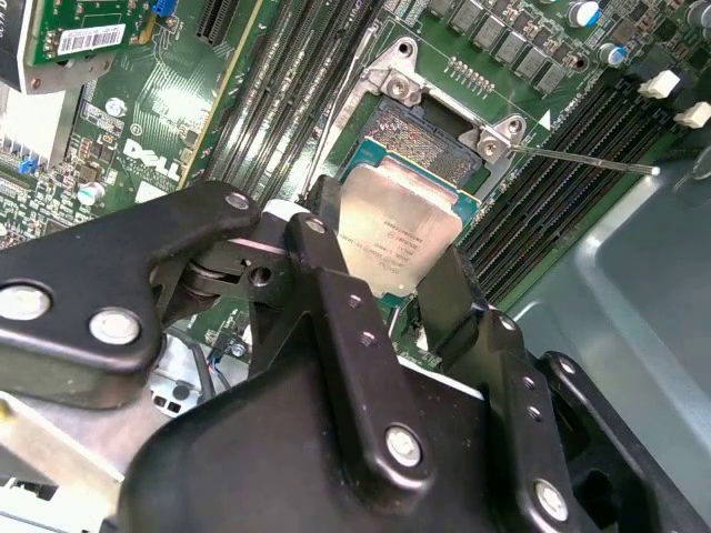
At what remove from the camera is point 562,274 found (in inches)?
8.40

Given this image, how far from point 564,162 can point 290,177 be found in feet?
0.394

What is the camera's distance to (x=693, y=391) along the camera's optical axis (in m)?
0.136

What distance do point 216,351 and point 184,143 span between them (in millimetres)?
113

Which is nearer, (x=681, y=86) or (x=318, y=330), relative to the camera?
(x=318, y=330)

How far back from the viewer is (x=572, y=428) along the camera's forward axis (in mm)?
103

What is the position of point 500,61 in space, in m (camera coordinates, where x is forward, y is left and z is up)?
(0.169, -0.057, 0.079)

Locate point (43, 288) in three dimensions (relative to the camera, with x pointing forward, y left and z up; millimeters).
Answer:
(61, 43, -3)

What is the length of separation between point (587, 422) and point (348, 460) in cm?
6.7

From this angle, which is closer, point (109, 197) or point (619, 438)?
point (619, 438)

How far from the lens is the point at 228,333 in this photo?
0.824ft

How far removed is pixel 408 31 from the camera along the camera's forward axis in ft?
0.549

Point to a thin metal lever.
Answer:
(578,159)

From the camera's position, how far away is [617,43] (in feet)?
0.546

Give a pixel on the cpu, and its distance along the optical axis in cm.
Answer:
(400, 235), 14.8 cm

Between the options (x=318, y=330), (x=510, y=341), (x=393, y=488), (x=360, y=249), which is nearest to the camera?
(x=393, y=488)

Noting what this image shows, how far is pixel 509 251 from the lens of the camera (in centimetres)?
21.4

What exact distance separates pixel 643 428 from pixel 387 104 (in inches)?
5.85

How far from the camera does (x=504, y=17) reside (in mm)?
162
